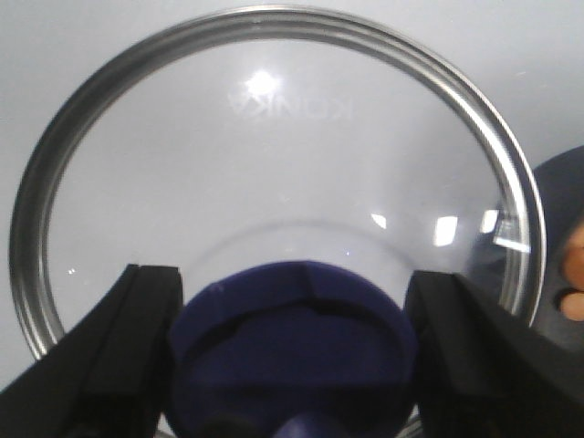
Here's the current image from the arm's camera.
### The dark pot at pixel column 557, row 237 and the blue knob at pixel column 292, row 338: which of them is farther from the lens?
The dark pot

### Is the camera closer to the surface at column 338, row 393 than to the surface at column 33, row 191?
Yes

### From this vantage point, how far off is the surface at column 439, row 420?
8.5 centimetres

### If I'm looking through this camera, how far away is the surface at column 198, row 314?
9.3 centimetres

